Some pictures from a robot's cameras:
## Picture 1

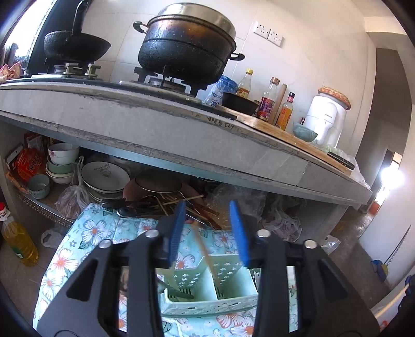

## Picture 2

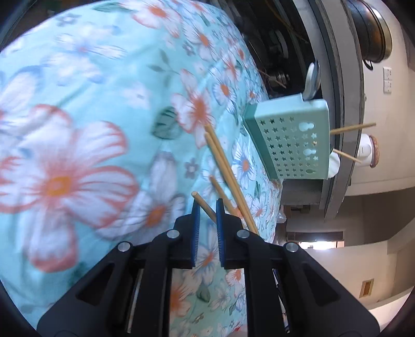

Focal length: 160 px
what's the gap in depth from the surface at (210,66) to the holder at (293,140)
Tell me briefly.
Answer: The gap is 85 mm.
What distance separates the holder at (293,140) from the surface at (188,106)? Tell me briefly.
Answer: About 198 mm, straight-line.
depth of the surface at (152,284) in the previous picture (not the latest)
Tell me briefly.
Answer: 48 mm, roughly.
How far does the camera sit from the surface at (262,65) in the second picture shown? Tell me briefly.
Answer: Close to 478 mm.
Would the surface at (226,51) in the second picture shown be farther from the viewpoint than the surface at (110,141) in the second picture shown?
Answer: Yes.
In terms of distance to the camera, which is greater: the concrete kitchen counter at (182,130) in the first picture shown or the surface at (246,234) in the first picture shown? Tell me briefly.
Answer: The concrete kitchen counter at (182,130) in the first picture shown, I'd say.
